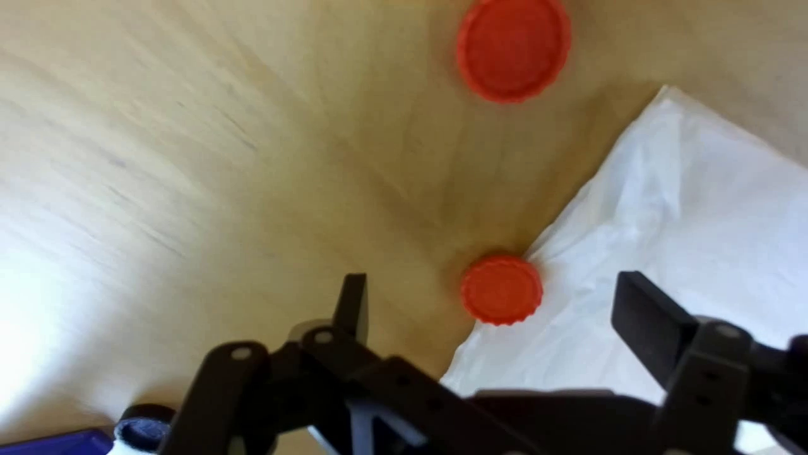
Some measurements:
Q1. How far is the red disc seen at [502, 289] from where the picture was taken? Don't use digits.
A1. eighteen centimetres

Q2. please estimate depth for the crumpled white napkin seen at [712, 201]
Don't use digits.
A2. seventeen centimetres

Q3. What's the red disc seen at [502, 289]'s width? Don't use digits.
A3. three centimetres

